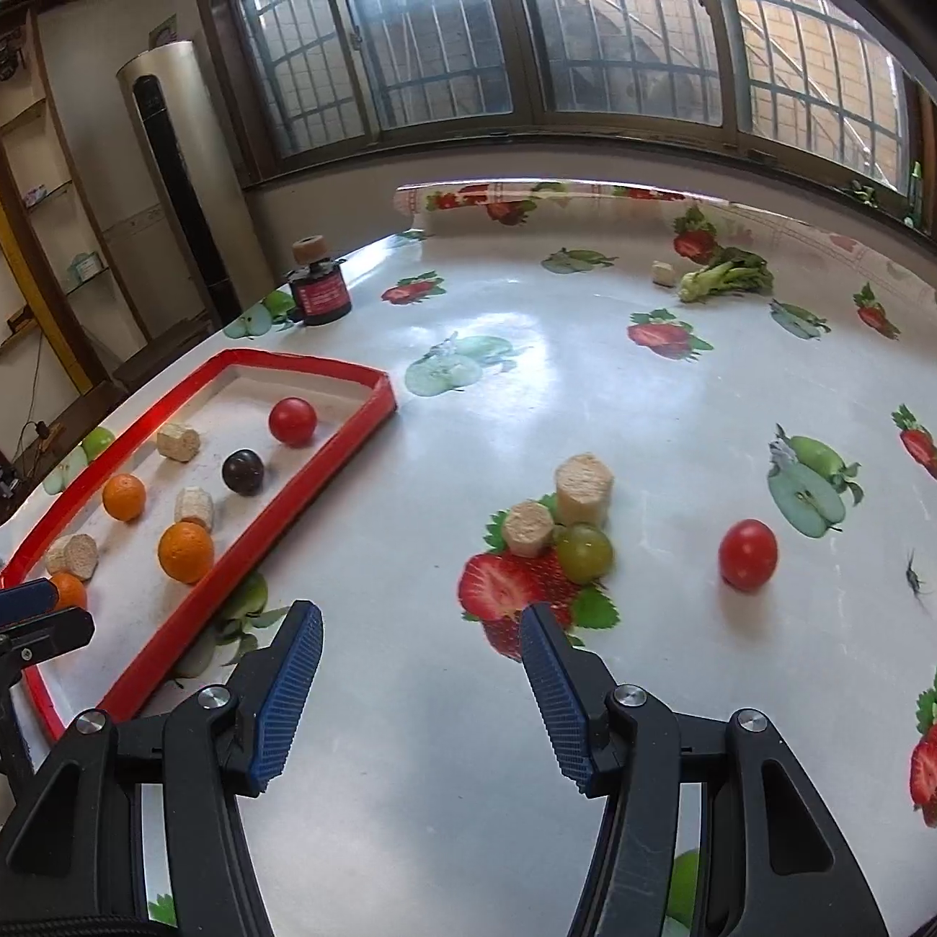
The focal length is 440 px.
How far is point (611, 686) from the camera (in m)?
0.080
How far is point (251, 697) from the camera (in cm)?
7.7
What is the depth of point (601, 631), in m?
0.173
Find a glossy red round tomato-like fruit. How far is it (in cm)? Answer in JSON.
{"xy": [292, 418], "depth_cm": 27.7}
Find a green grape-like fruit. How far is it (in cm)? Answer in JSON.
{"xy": [584, 551], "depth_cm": 17.7}
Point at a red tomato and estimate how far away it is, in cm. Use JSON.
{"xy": [749, 551], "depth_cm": 15.4}
